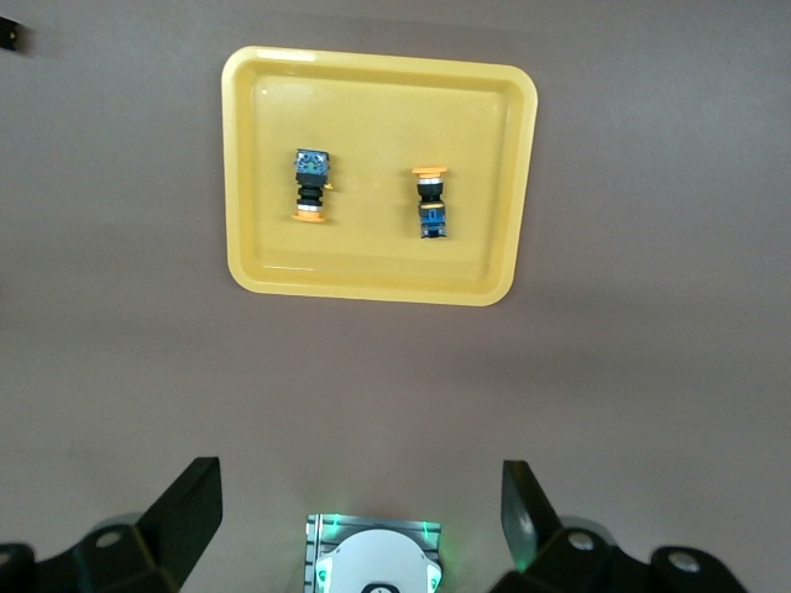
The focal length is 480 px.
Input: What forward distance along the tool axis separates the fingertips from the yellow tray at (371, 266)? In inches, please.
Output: 16.9
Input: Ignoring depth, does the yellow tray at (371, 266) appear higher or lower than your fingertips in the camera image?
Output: higher
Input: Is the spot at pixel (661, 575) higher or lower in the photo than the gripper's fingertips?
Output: lower
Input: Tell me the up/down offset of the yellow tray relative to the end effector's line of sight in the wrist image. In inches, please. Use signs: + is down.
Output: -2.0
